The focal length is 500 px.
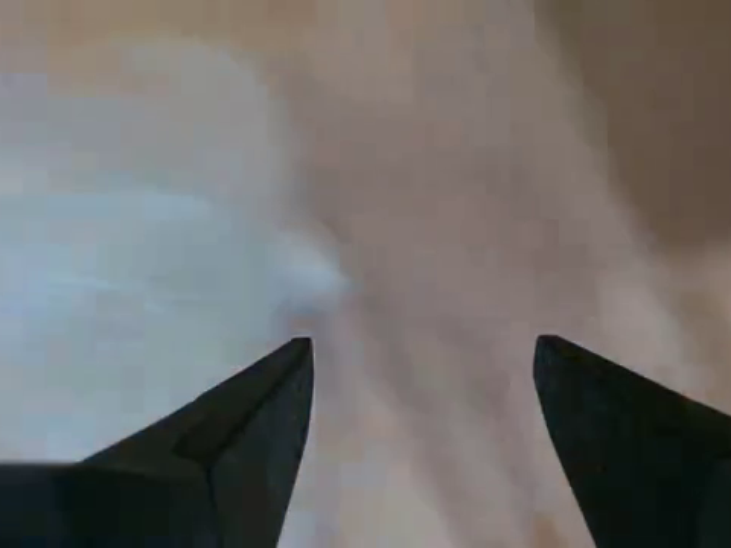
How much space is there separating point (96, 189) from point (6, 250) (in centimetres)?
5.3

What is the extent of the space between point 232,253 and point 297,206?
0.043 m

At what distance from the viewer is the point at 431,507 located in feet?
0.816

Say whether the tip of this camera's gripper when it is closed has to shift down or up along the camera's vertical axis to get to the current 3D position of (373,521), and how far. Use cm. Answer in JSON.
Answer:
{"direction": "down", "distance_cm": 10.5}

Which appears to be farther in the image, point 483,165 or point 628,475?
point 483,165

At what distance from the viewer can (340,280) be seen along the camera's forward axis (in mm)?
266

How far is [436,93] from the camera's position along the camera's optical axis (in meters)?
0.287

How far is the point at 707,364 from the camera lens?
26.3cm

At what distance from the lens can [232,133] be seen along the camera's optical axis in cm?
27.8

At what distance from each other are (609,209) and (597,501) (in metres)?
0.235

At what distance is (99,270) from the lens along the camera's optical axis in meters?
0.262

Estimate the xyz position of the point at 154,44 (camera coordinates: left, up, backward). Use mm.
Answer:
(119, 130, -284)

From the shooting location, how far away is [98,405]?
25.0cm

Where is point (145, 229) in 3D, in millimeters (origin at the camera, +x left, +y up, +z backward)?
(116, 24, -266)

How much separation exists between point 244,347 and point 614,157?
23.6 cm

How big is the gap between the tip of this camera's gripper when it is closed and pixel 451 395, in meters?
0.159

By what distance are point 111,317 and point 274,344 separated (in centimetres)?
8.4

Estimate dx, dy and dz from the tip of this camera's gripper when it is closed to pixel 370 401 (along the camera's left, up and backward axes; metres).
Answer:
(0.013, -0.047, -0.148)

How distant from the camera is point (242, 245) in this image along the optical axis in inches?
10.52

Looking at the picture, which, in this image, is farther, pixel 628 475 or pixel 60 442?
pixel 60 442

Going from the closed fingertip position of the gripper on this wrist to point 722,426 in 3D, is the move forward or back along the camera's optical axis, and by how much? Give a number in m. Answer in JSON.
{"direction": "back", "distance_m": 0.044}

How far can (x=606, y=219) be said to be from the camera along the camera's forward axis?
0.277 m

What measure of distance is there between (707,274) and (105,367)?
330mm

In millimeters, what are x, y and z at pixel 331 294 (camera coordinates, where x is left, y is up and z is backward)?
(18, -11, -265)

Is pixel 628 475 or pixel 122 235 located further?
pixel 122 235
